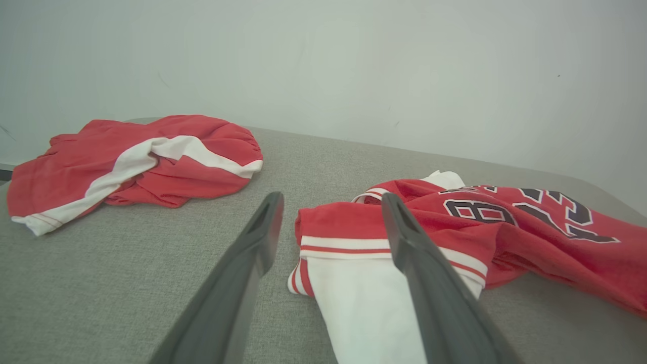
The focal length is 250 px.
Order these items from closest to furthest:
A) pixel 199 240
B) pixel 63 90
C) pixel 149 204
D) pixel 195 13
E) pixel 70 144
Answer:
pixel 199 240, pixel 149 204, pixel 70 144, pixel 195 13, pixel 63 90

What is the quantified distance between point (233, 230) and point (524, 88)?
0.767 meters

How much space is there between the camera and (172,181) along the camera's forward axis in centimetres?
24.0

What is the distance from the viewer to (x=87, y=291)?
0.169 meters

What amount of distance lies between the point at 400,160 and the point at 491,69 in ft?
1.321

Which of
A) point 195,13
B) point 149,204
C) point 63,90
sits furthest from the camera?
point 63,90

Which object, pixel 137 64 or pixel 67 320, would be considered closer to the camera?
pixel 67 320

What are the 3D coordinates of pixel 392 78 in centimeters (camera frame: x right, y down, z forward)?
(16.7, -27.4, 58.1)

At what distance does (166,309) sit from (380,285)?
15.6cm

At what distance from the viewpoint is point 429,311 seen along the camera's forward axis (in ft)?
0.208

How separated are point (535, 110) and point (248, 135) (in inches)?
29.48

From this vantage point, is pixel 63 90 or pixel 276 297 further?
pixel 63 90

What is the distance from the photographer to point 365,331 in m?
0.161

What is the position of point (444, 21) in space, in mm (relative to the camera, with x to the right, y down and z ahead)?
(268, -376, 522)

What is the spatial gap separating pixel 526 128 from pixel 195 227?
0.834 meters

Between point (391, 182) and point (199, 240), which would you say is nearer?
point (199, 240)

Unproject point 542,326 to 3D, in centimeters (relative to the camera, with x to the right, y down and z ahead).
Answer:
(19.2, 11.8, 20.1)

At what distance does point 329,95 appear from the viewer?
23.47 inches

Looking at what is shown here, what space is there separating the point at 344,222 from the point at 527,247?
163 mm

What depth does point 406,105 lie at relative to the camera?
0.615 m

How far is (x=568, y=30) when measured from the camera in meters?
0.530

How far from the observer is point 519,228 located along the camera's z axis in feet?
0.675

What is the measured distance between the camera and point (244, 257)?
7.7cm
